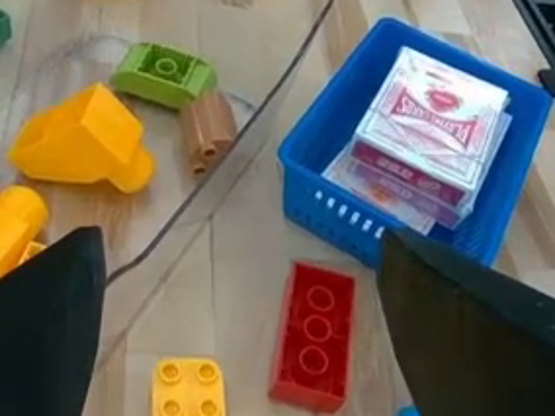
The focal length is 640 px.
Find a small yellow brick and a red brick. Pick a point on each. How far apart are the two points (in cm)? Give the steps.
Small yellow brick: pixel (188, 397), depth ≈ 27.5 cm
Red brick: pixel (315, 334), depth ≈ 30.1 cm
Offset across the image ≈ 6.3 cm
Depth offset = 30.1 - 27.5 = 2.6 cm
Distance = √(offset across the image² + depth offset²) = √(6.3² + 2.6²) = 6.8 cm
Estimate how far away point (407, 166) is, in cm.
33.2
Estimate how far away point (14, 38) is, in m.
0.438
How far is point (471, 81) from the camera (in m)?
0.371
